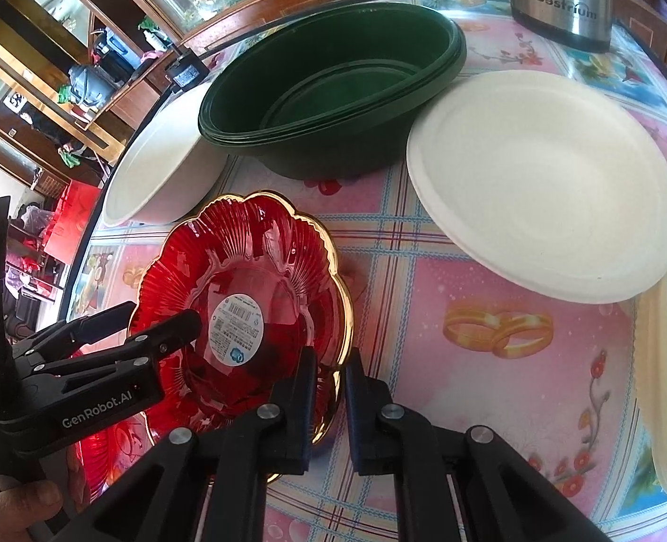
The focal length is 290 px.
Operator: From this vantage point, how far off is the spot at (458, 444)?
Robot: 6.4 centimeters
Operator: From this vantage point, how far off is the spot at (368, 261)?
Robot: 14.6 centimeters
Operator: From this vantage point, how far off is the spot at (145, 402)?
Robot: 9.3 centimeters
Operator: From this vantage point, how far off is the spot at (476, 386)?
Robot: 10.7 centimeters
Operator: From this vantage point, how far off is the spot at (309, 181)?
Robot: 17.9 centimeters
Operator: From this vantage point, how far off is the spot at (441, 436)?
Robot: 6.8 centimeters
